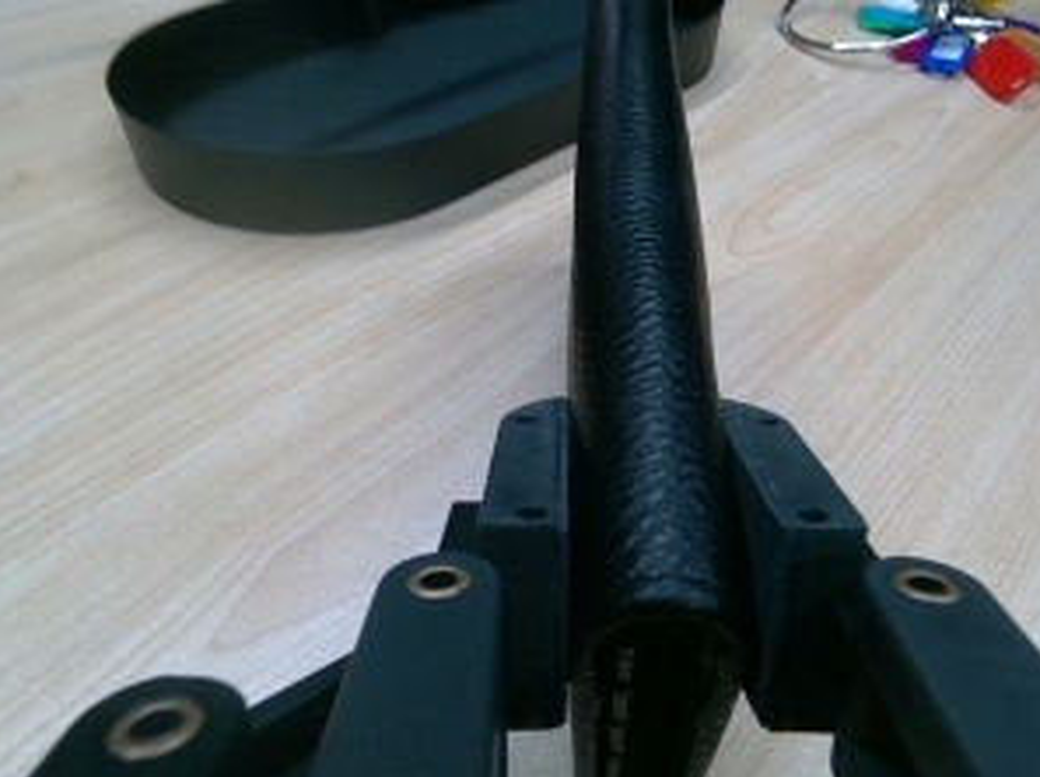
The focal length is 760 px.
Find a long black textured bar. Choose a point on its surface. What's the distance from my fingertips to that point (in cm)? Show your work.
Where the fingertips would meet: at (629, 471), depth: about 11.4 cm
Long black textured bar: at (660, 589), depth: about 7.6 cm
Ahead = object depth - fingertip depth = 7.6 - 11.4 = -3.8 cm
Right of the fingertips: about 0.0 cm
Down from the fingertips: about 0.9 cm
Distance = sqrt(ahead^2 + right^2 + down^2) = sqrt((-3.8)^2 + 0.0^2 + 0.9^2) = 3.9 cm
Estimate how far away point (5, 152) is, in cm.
29.4
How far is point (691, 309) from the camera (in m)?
0.11
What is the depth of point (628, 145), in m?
0.14
